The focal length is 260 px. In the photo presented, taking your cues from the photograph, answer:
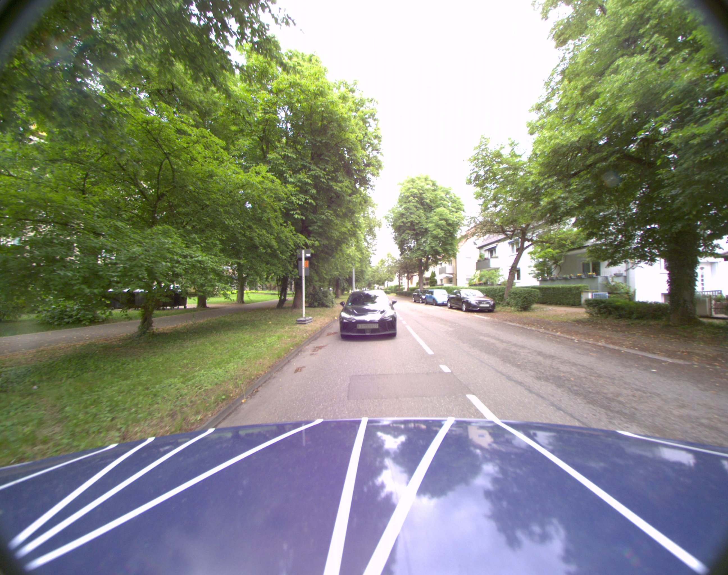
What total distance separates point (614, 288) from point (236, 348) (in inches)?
795

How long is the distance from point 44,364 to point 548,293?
23.8 meters

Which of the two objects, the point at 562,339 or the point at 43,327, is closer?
the point at 562,339

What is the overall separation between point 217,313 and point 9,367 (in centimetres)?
1093

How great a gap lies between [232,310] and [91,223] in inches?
585

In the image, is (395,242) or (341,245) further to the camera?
(395,242)

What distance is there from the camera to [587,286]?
16.5 metres

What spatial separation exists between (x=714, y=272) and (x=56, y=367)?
97.5 feet

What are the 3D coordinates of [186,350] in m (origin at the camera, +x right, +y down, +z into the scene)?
(-4.45, 1.50, 6.36)

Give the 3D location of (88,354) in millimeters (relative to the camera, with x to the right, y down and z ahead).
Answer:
(-6406, 1474, 5917)

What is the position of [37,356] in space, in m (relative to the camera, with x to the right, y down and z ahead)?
(-7.25, 1.47, 5.66)

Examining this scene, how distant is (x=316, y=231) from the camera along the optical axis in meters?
10.7

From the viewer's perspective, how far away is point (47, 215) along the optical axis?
12.5 feet

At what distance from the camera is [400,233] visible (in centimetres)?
3198

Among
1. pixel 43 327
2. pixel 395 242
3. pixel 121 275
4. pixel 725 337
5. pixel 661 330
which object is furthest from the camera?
pixel 395 242

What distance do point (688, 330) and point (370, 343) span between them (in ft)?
30.2

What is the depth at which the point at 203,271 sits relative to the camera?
5792mm

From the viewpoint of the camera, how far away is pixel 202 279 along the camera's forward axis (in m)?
5.63

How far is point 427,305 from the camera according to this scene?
77.0ft

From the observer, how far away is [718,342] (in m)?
6.53

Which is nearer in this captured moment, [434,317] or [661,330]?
[661,330]

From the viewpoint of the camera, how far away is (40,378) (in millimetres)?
4254

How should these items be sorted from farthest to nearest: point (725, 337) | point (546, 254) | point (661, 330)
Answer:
point (546, 254) > point (661, 330) > point (725, 337)
